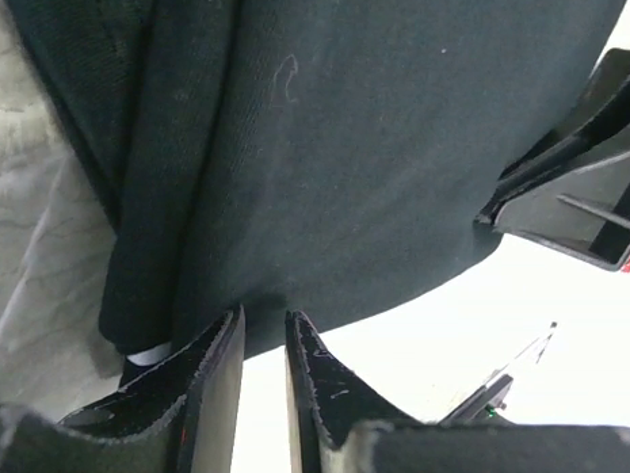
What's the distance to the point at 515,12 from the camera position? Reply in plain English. About 175 mm from the camera.
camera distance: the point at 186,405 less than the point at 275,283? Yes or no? yes
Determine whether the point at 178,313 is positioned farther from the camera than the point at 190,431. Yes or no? yes
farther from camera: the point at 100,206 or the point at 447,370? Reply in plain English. Probably the point at 447,370.
